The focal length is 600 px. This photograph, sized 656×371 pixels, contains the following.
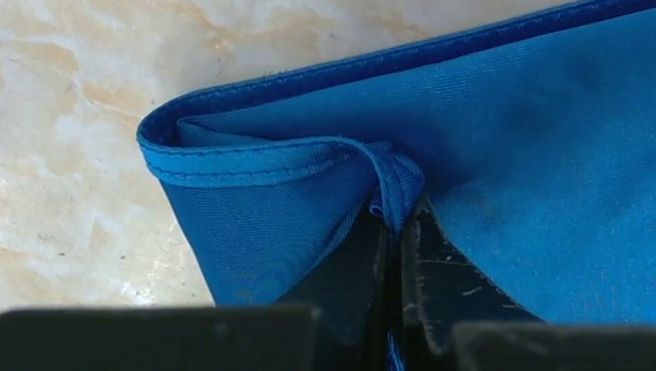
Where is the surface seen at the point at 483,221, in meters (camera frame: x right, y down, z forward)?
(0.040, 0.009, 0.150)

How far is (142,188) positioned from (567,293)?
4.63 inches

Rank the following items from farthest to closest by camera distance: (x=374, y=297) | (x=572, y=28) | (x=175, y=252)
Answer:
(x=175, y=252), (x=572, y=28), (x=374, y=297)

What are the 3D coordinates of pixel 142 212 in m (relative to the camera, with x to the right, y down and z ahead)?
(-0.050, 0.007, 0.171)

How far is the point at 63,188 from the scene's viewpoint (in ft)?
0.560

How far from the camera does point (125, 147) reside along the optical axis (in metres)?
0.160

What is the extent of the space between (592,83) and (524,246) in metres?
0.048

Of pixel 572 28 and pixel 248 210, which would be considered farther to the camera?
pixel 248 210

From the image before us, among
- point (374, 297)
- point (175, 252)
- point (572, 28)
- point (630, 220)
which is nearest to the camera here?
point (374, 297)

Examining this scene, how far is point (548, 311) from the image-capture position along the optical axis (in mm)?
161

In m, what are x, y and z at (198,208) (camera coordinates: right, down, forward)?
(-0.031, 0.005, 0.151)

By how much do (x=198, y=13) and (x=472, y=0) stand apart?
62 mm

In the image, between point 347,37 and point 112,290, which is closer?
point 347,37

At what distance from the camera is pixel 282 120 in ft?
0.469

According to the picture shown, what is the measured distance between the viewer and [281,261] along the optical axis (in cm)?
15.5

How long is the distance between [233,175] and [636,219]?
100 millimetres

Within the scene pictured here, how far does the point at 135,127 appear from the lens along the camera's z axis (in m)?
0.156

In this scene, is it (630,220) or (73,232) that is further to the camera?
(73,232)

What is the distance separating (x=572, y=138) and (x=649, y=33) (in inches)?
1.14

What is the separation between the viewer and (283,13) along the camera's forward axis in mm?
133

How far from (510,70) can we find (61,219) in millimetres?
130

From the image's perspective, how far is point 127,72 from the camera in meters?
0.148

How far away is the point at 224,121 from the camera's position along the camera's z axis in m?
0.145
